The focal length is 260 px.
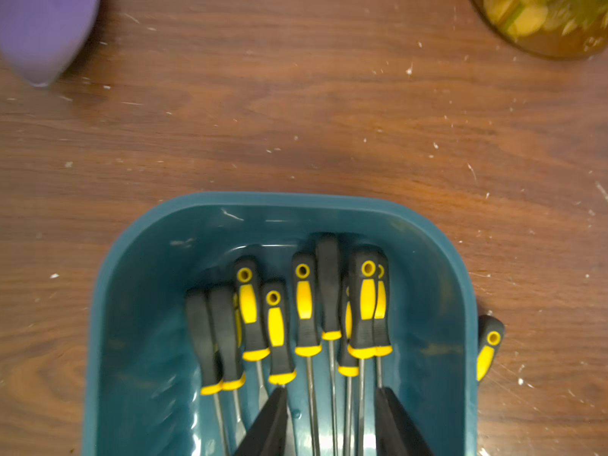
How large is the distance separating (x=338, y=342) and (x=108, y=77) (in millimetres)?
229

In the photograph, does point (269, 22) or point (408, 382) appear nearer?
point (408, 382)

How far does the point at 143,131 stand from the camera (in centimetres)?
19.2

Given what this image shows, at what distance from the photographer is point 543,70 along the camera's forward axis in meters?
0.180

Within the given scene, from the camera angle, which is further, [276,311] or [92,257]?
[92,257]

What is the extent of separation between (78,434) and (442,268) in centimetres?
24.6

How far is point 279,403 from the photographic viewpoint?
3.13 inches

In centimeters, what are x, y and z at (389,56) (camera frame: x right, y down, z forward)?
(6.3, -11.5, 18.8)

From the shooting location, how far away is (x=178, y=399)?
0.536 ft

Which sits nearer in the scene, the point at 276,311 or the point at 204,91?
the point at 276,311

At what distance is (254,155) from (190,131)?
4.6 centimetres

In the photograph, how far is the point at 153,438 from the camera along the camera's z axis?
5.68 inches

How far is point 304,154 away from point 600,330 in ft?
0.794

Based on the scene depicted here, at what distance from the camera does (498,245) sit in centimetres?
16.9

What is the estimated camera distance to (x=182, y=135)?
0.190 m

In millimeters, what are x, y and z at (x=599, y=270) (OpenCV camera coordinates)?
(213, 28, 163)

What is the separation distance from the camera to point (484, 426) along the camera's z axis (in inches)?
6.16

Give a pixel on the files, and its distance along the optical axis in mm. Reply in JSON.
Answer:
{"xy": [306, 308], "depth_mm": 155}
